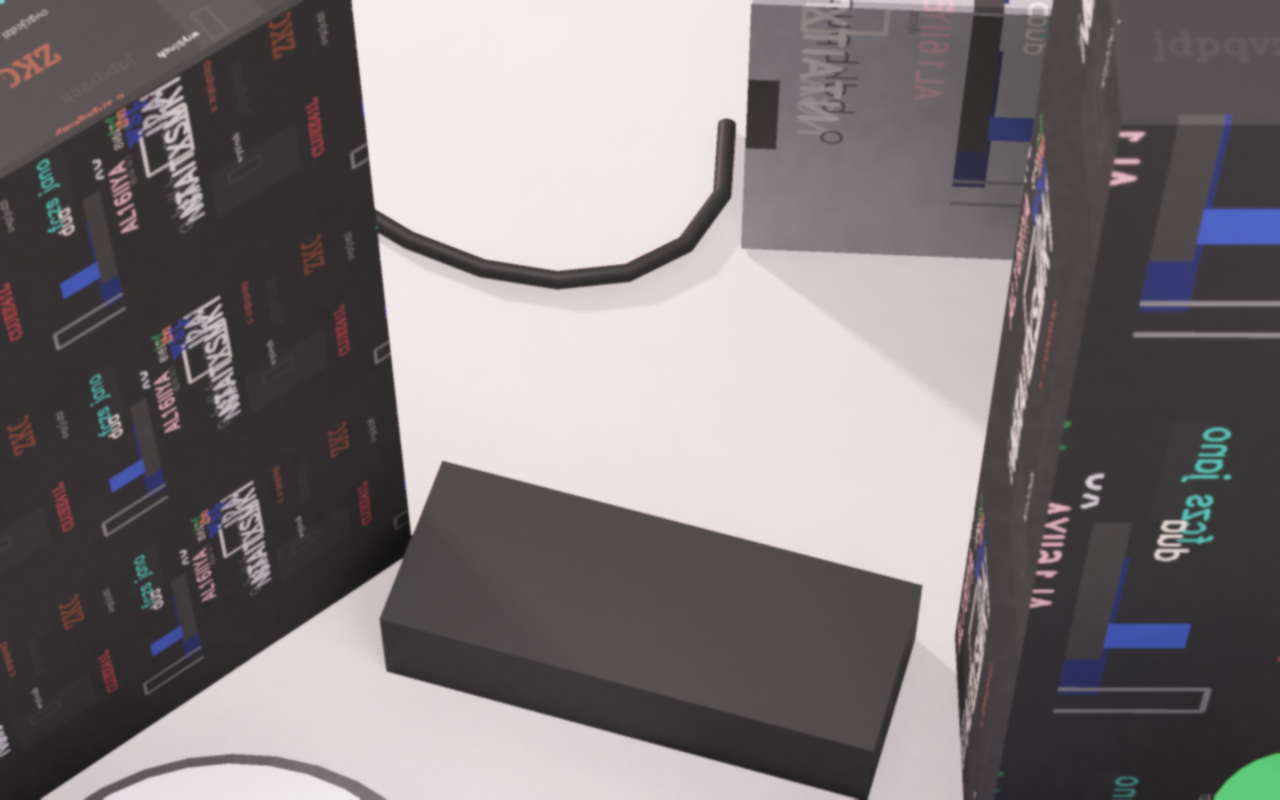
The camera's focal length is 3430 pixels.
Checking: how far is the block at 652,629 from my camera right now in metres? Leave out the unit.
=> 0.600
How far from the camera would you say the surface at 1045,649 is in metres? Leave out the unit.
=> 0.508
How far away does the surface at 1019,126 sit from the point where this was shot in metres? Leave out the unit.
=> 0.631
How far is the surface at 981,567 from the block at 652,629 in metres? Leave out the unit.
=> 0.064
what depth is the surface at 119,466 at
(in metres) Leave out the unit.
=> 0.544
